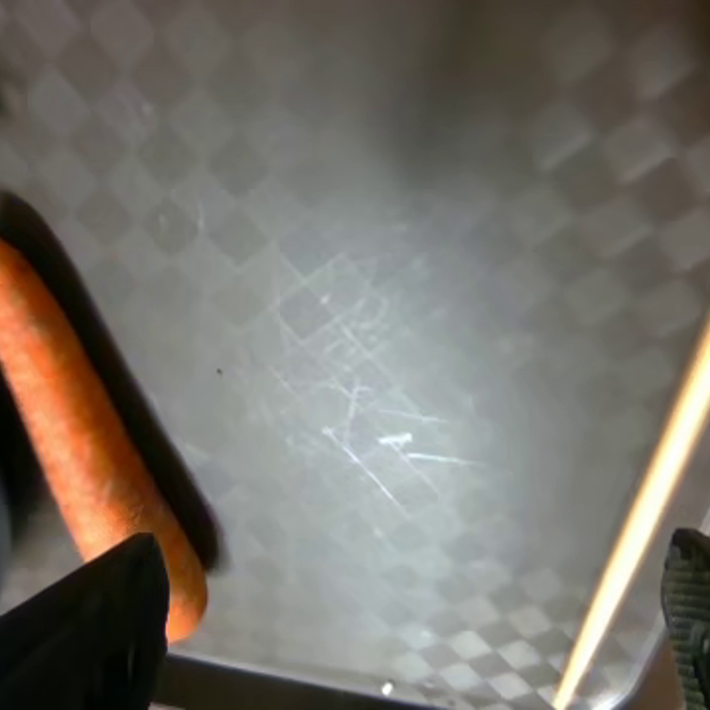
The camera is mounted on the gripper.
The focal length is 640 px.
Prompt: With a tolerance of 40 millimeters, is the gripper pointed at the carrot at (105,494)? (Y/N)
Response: N

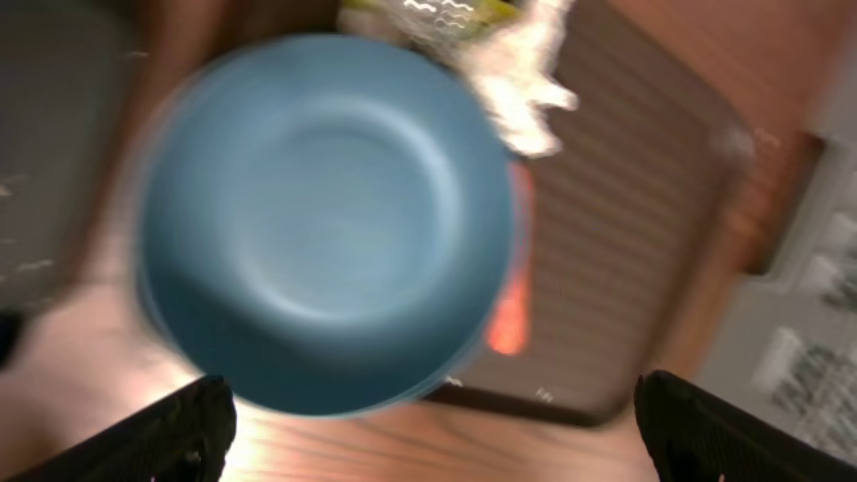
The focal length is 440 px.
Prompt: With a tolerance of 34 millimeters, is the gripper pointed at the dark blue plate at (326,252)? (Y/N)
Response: N

